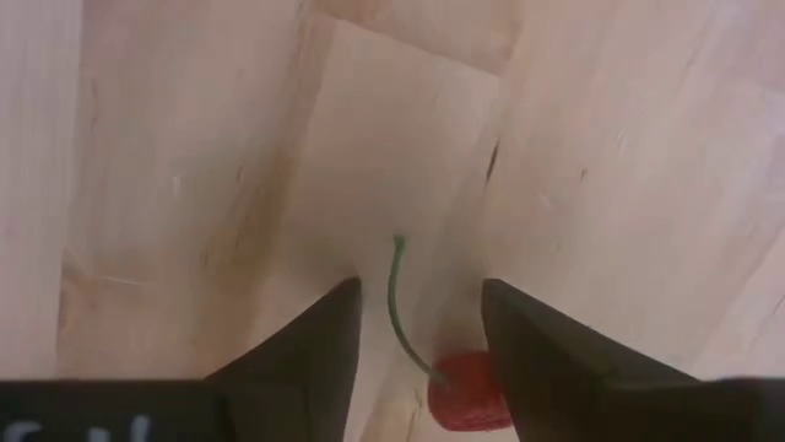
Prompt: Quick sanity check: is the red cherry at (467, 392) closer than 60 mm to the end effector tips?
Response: yes

